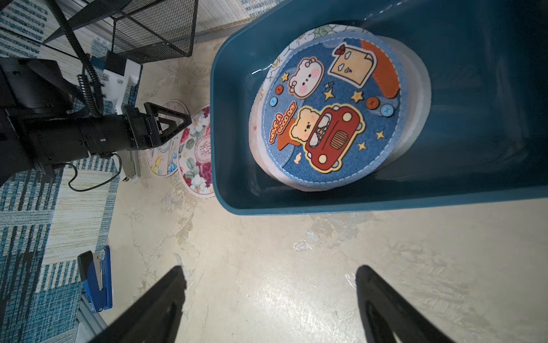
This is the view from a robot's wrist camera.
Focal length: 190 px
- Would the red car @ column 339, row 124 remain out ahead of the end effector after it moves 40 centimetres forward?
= Nope
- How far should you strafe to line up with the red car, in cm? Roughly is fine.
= 8 to the right
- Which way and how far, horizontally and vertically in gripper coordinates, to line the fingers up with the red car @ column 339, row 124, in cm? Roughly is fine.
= 8 to the right / 3 up
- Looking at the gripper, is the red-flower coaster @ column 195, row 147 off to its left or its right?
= left
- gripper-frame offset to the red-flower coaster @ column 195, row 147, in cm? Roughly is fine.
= 17 to the left / 6 down / 33 forward
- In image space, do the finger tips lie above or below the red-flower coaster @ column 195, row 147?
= Below
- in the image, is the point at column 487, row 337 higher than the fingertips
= Nope
